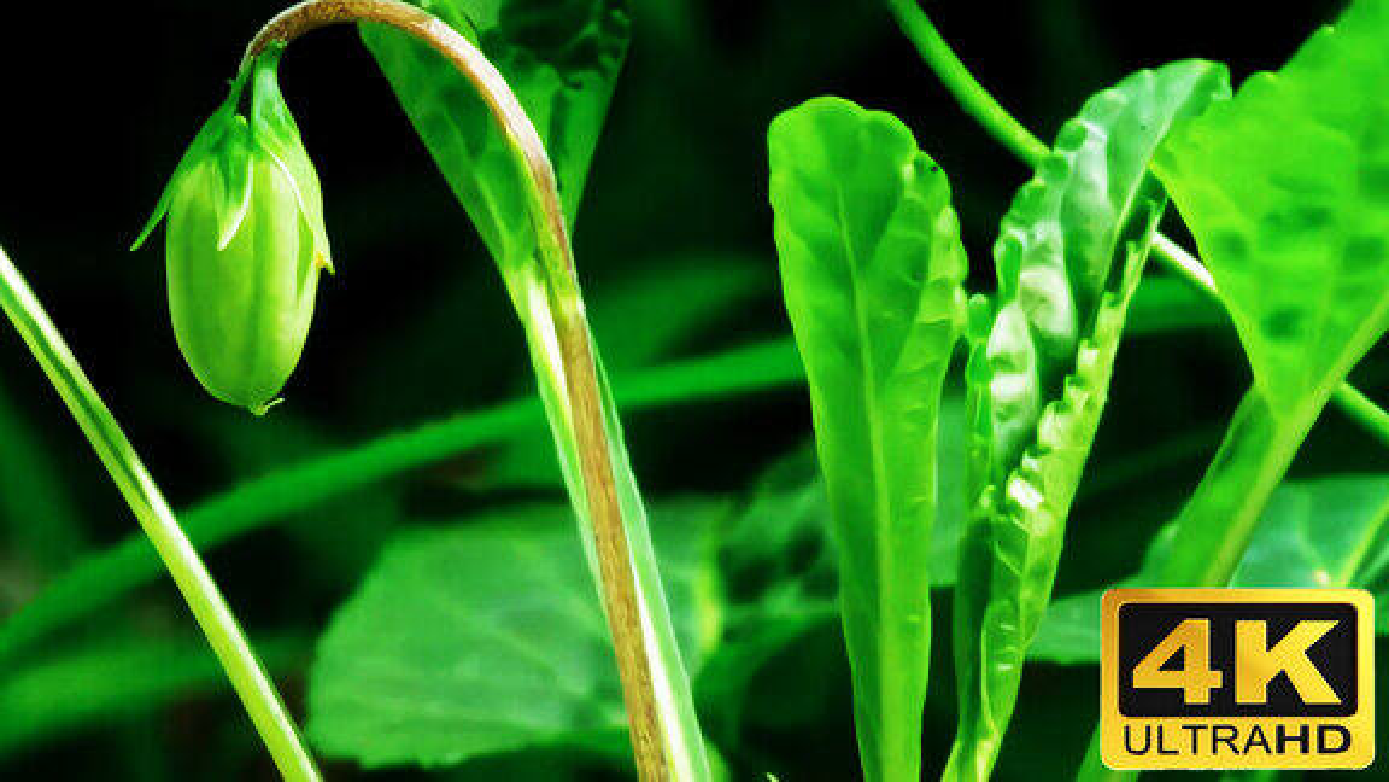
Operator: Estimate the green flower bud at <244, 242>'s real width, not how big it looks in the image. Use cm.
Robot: 0.6 cm
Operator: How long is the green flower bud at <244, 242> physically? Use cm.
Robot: 1.1 cm
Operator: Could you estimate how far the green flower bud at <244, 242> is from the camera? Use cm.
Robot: 7.5 cm
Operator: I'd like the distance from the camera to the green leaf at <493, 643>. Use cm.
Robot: 12.1 cm
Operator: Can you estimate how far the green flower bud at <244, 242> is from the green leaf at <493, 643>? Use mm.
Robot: 49 mm
